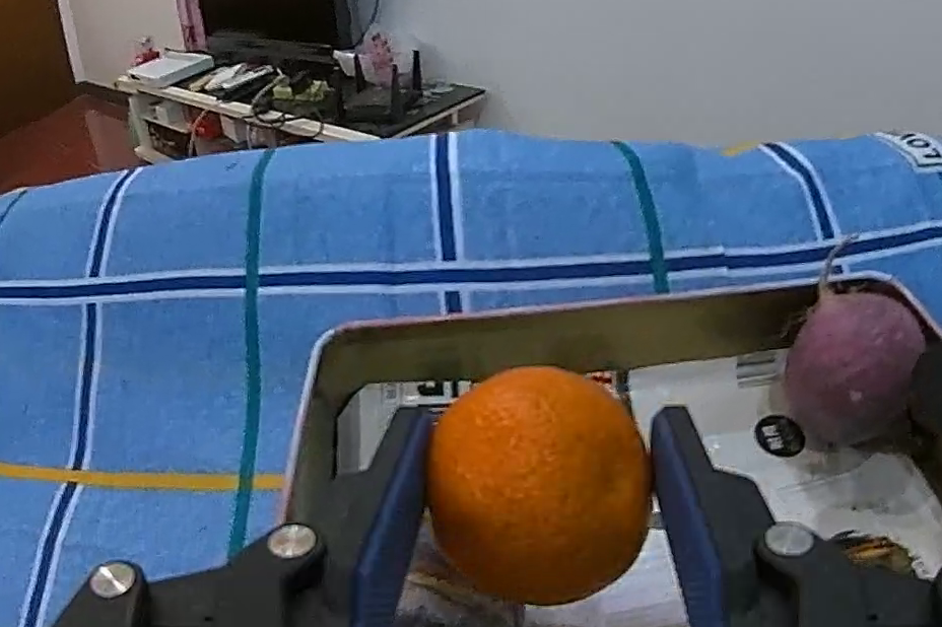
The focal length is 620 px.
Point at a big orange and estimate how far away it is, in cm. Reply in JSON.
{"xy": [538, 462], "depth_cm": 10.0}
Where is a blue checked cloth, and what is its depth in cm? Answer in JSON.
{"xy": [76, 366], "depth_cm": 20.1}
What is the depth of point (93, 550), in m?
0.153
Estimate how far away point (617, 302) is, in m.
0.196
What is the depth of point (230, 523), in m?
0.171
